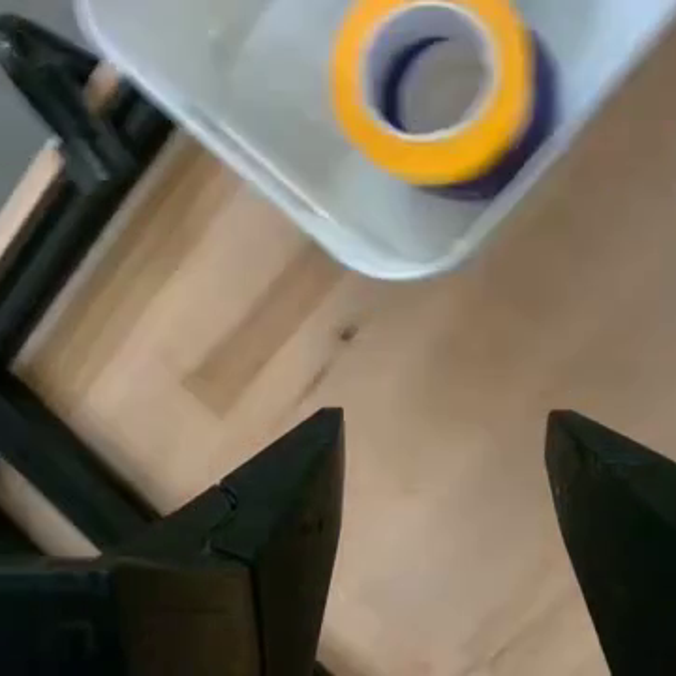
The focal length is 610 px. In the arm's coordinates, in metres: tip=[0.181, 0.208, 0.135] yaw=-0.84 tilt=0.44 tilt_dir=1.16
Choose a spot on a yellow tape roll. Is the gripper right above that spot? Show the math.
Yellow tape roll: at (432, 85)
Spot straight below the gripper: (486, 407)
Error right in the picture ≈ -0.013 m
Error up in the picture ≈ 0.107 m
Picture right, in the arm's axes = (cos(yaw), sin(yaw)) = (cos(-0.84), sin(-0.84)) = (0.667, -0.745)
Picture up, in the arm's axes = (-sin(yaw), cos(yaw)) = (0.745, 0.667)
Move = error right * picture right + error up * picture up = -0.013 * (0.667, -0.745) + 0.107 * (0.745, 0.667) = (0.071, 0.081) m
Goal = tip + move = (0.181, 0.208) + (0.071, 0.081) = (0.252, 0.289) m
Distance to move = sqrt(0.071^2 + 0.081^2) = 0.108 m
Lined up (within 0.02 m)? 0.108 >= 0.02, so no
